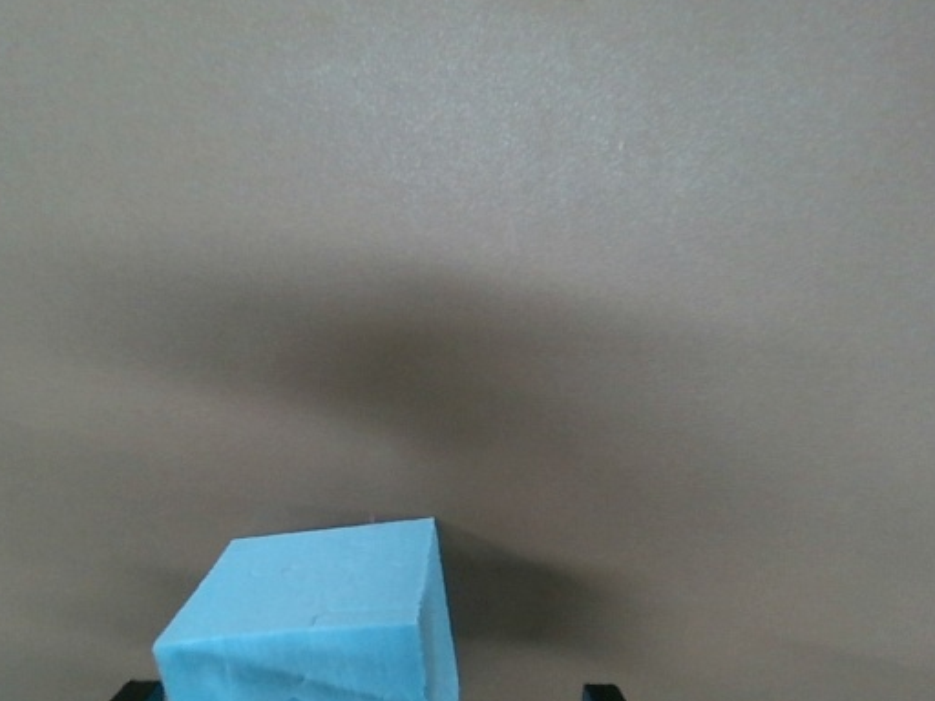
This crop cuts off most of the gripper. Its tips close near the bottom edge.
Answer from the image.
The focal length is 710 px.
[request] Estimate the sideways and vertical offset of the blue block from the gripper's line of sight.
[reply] 13 mm to the left; 16 mm up
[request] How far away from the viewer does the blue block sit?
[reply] 147 mm
